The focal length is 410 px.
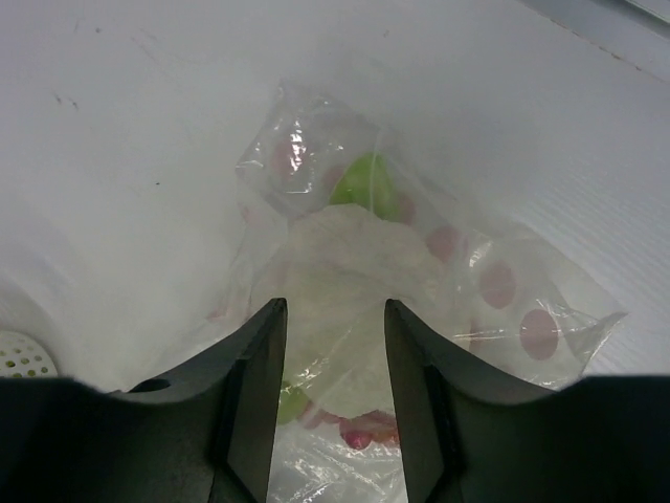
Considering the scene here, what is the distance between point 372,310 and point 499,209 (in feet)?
0.317

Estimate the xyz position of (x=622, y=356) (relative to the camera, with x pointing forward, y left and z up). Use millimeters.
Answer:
(231, -161, -57)

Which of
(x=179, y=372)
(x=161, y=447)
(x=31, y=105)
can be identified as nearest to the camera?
(x=161, y=447)

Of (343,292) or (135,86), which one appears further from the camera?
(135,86)

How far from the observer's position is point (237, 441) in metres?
0.077

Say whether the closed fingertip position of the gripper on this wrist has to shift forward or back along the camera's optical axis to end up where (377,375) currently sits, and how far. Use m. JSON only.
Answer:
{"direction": "forward", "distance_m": 0.077}

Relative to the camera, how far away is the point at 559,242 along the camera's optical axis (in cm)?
23.4

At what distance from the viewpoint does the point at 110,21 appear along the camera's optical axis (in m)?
0.312

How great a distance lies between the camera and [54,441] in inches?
1.33

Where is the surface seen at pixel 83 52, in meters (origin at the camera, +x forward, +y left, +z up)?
(0.322, 0.204, 0.161)

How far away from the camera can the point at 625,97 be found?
0.218 meters

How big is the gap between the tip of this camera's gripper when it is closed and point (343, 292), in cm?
8.5

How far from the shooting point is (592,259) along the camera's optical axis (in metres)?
0.230

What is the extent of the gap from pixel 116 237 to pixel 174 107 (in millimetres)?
114

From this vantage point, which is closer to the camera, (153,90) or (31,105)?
(153,90)

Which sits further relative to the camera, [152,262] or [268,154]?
[152,262]

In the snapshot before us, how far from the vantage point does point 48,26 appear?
0.330 metres

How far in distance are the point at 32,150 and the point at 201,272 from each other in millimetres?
193

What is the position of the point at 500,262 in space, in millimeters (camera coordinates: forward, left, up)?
(244, -96, -4)

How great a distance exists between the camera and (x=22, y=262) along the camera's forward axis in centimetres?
36.2

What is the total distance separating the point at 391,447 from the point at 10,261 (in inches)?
14.38

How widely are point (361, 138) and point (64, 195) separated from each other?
0.847ft

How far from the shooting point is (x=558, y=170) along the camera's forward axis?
23.1cm

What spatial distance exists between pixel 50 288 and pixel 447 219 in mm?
339

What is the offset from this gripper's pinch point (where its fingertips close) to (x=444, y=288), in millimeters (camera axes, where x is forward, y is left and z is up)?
(96, -64, 0)

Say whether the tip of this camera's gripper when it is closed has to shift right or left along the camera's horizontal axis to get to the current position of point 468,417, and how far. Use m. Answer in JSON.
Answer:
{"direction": "right", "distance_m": 0.020}

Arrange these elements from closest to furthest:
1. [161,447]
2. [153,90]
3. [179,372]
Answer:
[161,447], [179,372], [153,90]
